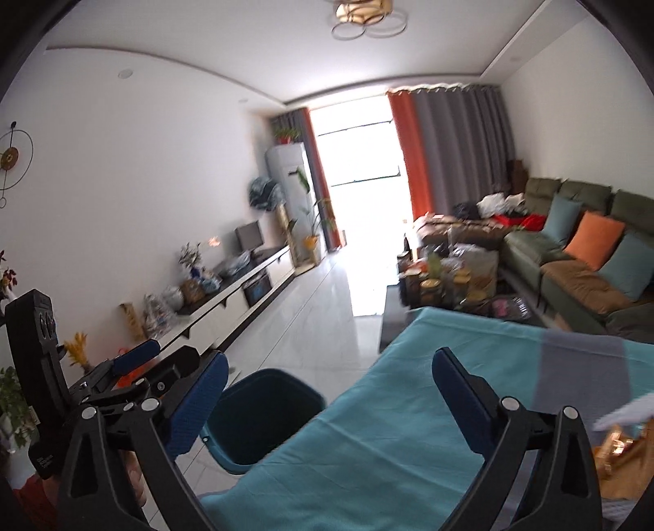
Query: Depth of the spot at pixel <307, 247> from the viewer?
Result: 3510 mm
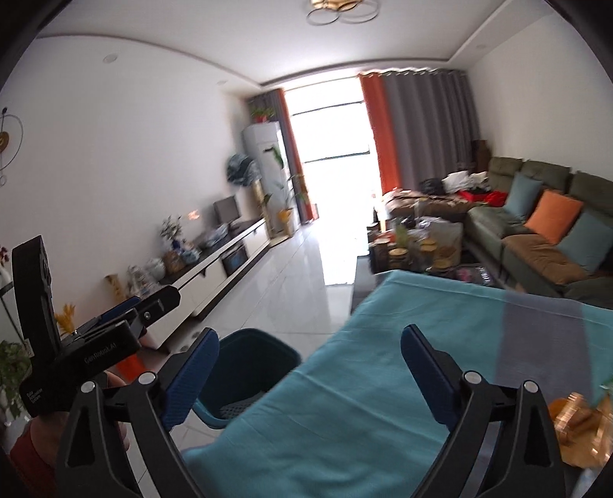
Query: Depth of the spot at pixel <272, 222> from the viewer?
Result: 3536 mm
